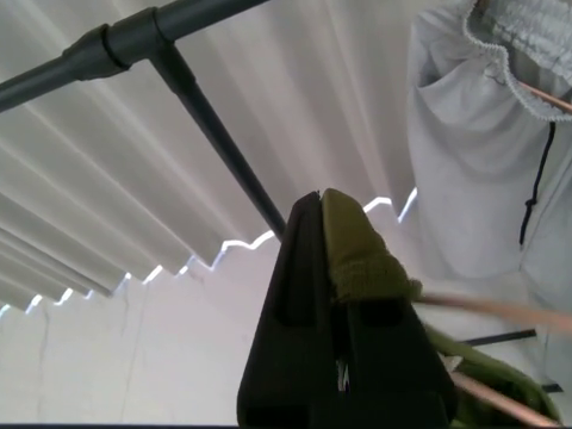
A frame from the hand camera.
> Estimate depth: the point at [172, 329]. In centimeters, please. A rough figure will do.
151 centimeters.
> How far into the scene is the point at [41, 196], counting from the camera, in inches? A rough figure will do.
51 inches.
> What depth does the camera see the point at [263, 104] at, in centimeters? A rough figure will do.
106 centimeters.
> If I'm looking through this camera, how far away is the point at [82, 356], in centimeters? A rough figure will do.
159 centimeters.
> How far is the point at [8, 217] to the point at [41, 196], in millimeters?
187 millimeters.
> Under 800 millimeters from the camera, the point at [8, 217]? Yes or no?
No.
